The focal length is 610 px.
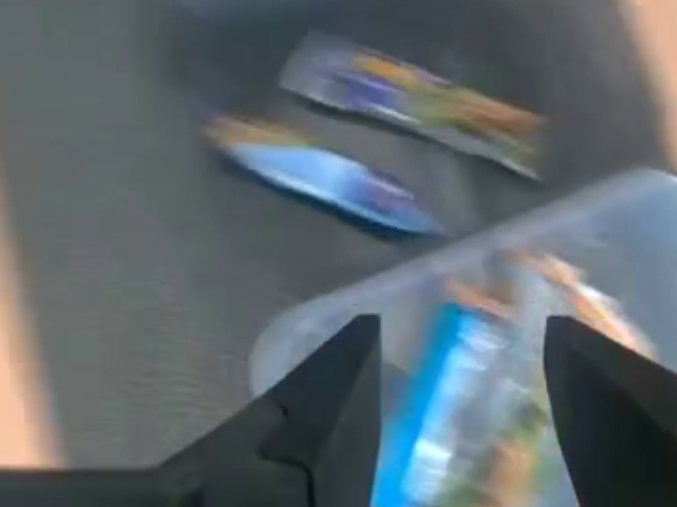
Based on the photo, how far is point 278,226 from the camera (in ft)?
1.01

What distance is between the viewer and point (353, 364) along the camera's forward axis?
84 millimetres

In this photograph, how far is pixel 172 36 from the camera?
0.32 meters

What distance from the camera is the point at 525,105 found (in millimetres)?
320

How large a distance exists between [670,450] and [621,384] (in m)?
0.01

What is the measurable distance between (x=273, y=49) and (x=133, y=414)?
195 millimetres

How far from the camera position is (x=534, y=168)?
31.6 centimetres

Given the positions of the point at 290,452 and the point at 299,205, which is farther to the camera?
the point at 299,205

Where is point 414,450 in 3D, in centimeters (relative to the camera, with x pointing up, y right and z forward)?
(-9.1, 3.6, 27.6)

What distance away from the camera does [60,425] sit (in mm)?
291

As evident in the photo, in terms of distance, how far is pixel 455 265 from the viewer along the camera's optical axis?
30.9 cm

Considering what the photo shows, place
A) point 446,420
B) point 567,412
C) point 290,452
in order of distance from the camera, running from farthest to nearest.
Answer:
1. point 446,420
2. point 567,412
3. point 290,452

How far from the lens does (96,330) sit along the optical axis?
0.30m

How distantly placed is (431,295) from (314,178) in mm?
85

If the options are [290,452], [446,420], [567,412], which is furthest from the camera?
[446,420]

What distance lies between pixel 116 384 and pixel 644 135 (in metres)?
0.31

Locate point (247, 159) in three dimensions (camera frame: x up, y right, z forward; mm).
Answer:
(45, -42, 291)

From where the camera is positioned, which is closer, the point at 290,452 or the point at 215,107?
the point at 290,452

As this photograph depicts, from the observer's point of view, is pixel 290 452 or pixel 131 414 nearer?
pixel 290 452

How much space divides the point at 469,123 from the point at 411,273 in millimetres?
81

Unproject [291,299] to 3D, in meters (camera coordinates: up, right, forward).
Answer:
(-0.023, -0.022, 0.303)

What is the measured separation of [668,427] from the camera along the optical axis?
6.4 cm

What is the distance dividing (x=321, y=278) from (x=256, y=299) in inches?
1.32
